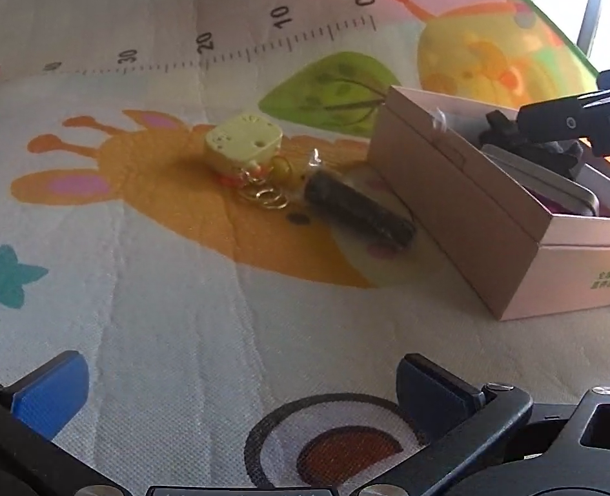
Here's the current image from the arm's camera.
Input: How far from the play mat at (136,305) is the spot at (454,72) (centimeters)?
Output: Roughly 44.9 cm.
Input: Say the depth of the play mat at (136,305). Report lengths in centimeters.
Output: Roughly 20.5 cm.
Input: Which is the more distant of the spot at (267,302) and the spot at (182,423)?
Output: The spot at (267,302).
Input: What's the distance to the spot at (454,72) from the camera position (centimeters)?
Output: Roughly 50.7 cm.
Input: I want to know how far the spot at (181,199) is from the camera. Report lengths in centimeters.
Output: Roughly 28.6 cm.
